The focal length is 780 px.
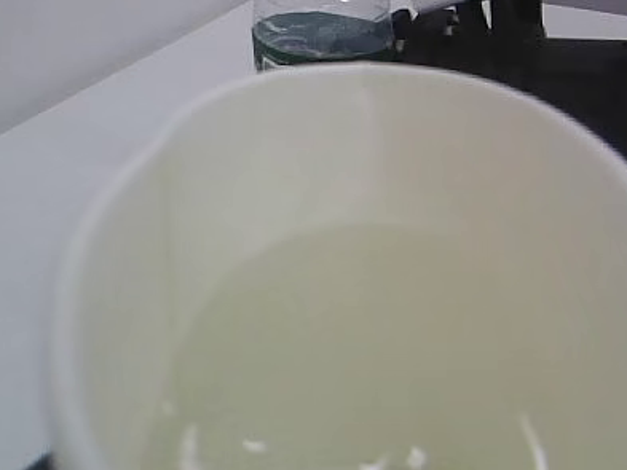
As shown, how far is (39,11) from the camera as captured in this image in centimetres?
51.5

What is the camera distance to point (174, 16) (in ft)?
2.061

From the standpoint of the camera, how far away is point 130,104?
532 mm

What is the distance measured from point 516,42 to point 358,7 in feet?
0.227

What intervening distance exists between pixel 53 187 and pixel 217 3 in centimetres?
28.8

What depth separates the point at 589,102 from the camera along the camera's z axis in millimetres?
320

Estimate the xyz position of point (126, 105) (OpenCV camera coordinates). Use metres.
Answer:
(-0.125, -0.087, 0.530)

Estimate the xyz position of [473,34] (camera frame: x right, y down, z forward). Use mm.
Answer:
(69, -87, 333)

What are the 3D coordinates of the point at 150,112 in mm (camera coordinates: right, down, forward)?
(-107, -81, 519)

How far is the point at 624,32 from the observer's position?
0.599 meters

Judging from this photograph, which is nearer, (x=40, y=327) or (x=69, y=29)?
(x=40, y=327)

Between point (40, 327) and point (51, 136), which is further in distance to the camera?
point (51, 136)

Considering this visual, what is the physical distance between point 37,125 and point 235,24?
0.678ft

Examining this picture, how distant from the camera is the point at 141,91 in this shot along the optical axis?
1.796 feet

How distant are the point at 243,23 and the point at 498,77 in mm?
364

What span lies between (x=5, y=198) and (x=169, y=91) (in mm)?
149

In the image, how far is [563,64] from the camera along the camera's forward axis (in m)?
0.322

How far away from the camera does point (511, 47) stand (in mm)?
329

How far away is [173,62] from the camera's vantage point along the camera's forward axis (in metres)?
0.588

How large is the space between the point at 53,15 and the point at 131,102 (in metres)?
0.077
